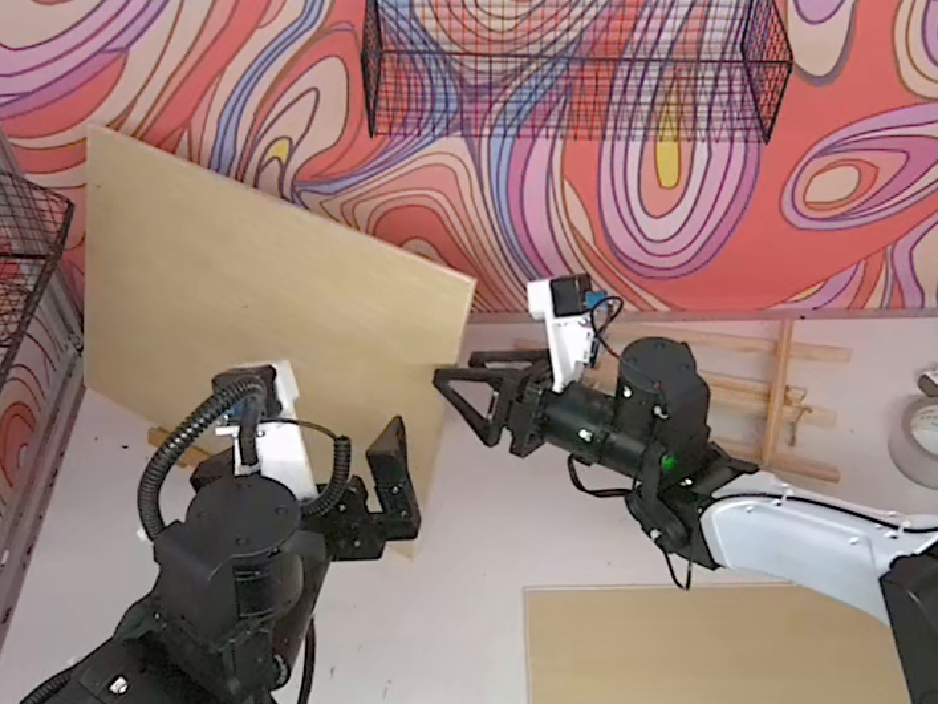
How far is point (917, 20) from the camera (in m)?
0.977
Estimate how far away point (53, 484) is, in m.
1.083
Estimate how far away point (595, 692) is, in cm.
91.8
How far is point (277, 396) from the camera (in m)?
0.580
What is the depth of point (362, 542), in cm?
61.9
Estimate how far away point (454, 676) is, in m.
0.927
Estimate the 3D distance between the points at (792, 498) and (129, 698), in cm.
42.9
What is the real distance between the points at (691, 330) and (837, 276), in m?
0.199
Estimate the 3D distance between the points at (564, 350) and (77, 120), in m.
0.625
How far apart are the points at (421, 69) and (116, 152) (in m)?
0.318
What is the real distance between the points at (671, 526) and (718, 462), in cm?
7.1
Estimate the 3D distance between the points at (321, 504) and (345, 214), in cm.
65.5
